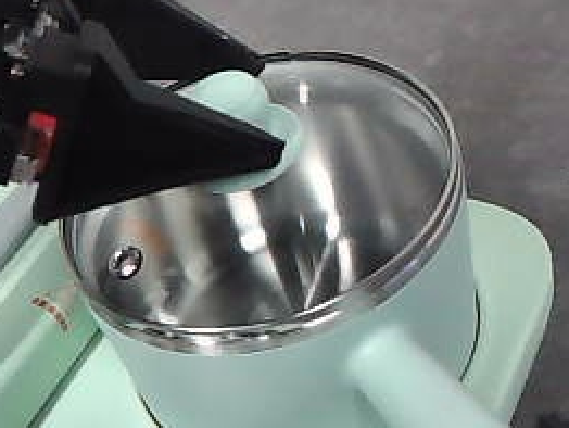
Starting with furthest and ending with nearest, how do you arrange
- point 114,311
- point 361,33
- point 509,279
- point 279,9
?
1. point 279,9
2. point 361,33
3. point 509,279
4. point 114,311

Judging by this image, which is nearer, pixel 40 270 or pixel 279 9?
pixel 40 270

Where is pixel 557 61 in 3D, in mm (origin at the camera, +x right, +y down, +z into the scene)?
(163, -92, 615)

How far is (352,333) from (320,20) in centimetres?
41.5

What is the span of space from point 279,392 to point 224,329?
0.03 metres

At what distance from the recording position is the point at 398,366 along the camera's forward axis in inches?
13.06

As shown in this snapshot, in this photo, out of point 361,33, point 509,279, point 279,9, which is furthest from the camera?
point 279,9

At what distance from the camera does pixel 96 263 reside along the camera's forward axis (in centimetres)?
37.8

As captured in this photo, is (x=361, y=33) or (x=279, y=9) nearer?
(x=361, y=33)

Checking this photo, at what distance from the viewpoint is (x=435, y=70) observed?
63.6 cm

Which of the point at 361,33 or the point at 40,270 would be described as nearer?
the point at 40,270

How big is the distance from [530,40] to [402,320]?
34.7cm

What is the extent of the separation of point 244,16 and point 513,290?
38.2 cm

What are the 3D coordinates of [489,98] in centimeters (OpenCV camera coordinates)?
(12.2, -6.9, 60.5)

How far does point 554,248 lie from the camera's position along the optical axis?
0.51 m

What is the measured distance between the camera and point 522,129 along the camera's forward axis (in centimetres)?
57.9

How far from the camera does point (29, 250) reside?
0.44m

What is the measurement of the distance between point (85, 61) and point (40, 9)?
3.0cm

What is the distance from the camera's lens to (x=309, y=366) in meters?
0.34

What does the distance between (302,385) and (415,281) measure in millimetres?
53

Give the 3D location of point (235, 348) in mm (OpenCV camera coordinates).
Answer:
(-16, 46, 330)

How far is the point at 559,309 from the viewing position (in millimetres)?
483

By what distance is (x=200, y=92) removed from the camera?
1.158 ft
